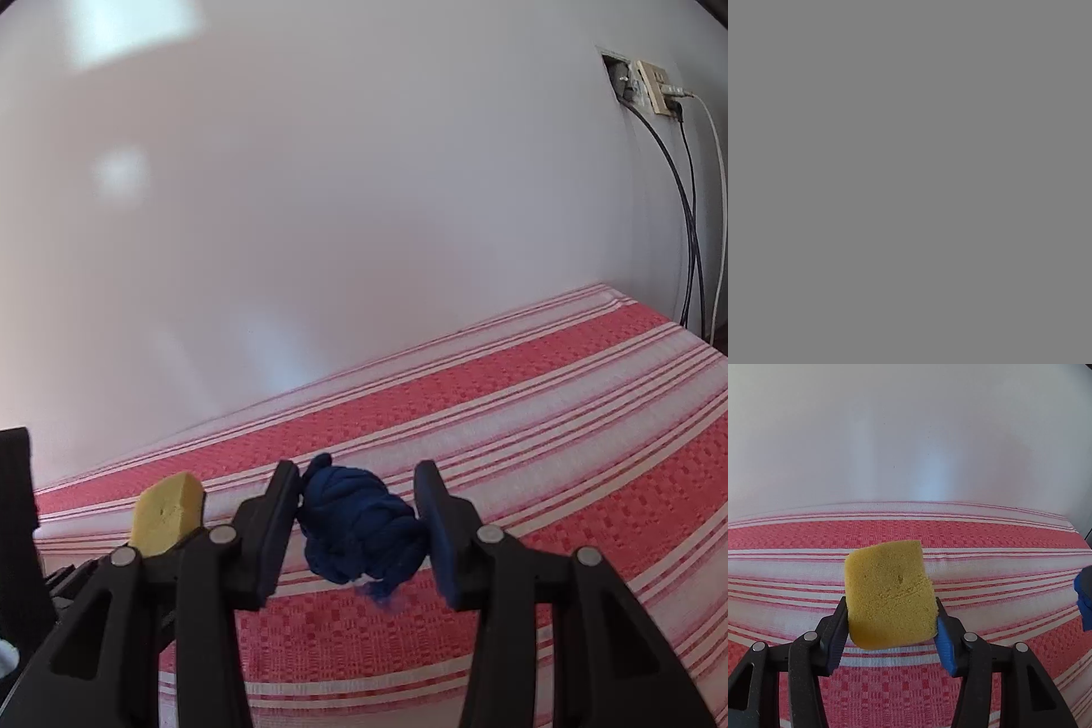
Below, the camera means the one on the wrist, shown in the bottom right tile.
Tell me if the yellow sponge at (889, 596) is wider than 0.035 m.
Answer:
yes
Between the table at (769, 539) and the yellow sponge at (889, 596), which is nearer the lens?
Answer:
the yellow sponge
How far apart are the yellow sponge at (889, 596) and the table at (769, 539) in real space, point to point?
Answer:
0.192 m
